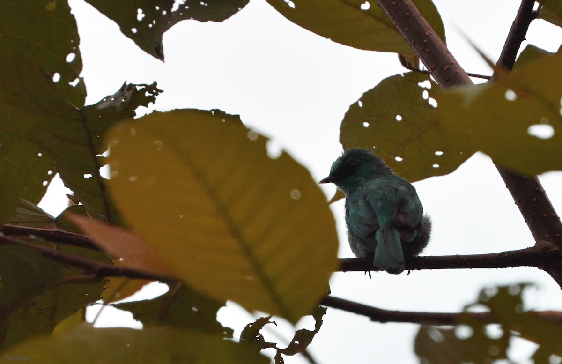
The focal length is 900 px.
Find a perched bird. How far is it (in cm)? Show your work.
Position in the image: (379, 210)
Endpoints: (348, 150), (403, 271)
Size in the image = √((403 − 348)² + (271 − 150)²) = 133 px
True size ≈ 10.7 cm
Depth = focal length × true size / size in the image = 900 × 10.7 / 133 = 72.4 cm
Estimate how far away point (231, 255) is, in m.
0.346
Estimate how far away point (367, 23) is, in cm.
54.2
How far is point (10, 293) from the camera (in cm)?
40.4
